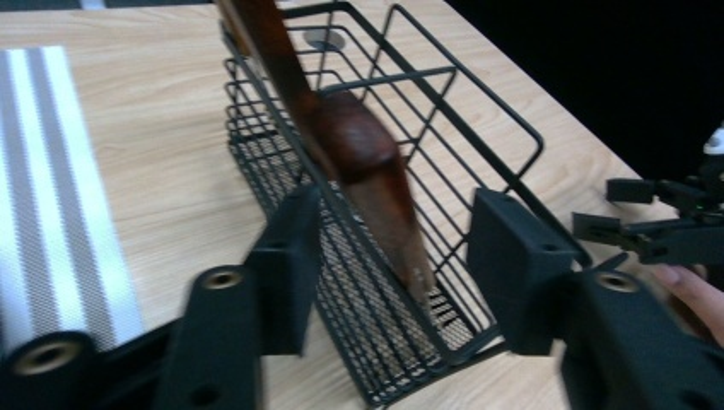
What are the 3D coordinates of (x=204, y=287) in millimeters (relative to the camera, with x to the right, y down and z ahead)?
(-29, 15, 67)

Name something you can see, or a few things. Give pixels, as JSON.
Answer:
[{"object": "brown wooden handle", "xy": [376, 180]}]

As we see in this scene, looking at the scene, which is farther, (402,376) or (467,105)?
(467,105)

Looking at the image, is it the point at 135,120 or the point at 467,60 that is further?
the point at 467,60

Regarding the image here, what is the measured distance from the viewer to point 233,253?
0.819 ft

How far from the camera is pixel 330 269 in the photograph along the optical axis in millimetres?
258

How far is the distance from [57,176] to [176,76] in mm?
135

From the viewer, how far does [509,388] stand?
24.2 centimetres

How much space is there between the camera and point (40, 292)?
208 millimetres

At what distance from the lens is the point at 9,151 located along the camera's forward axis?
0.25 meters

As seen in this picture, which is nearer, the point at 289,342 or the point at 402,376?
the point at 289,342

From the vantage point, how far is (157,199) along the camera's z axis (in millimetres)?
259

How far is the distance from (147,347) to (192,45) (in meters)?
0.38

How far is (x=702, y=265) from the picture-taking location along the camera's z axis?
295mm

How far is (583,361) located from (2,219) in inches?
12.06

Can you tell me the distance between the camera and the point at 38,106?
279 mm

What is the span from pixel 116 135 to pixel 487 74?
0.41 meters

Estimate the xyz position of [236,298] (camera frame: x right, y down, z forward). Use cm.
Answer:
(-2.2, 1.6, 6.5)
